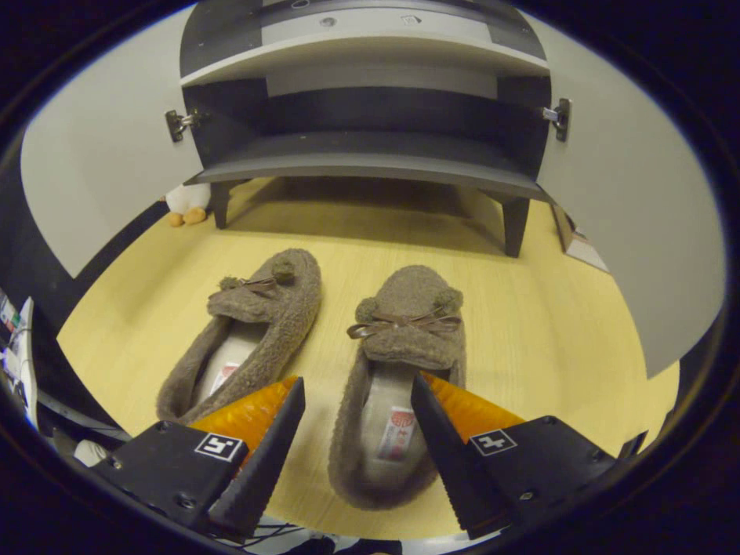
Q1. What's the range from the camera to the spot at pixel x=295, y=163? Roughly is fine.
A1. ~0.26 m

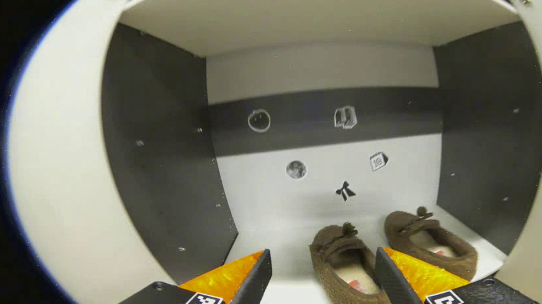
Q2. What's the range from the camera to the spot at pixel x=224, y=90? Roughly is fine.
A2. ~0.40 m

